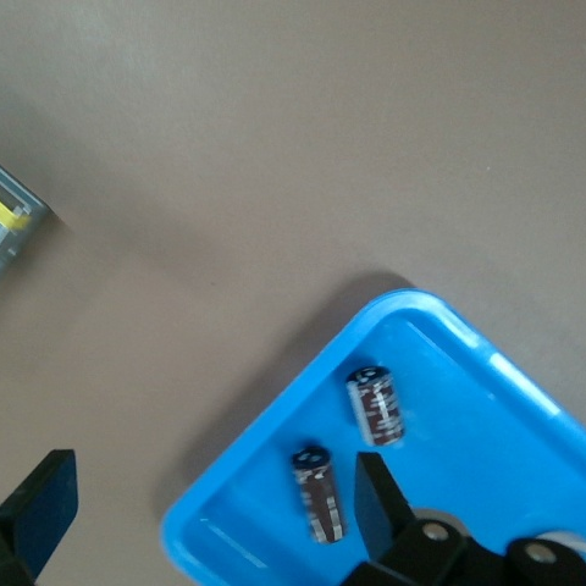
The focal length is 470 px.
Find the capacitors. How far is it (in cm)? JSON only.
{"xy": [321, 491], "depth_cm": 32.3}
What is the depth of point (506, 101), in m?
0.29
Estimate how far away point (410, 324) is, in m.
0.32
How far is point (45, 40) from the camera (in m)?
0.30
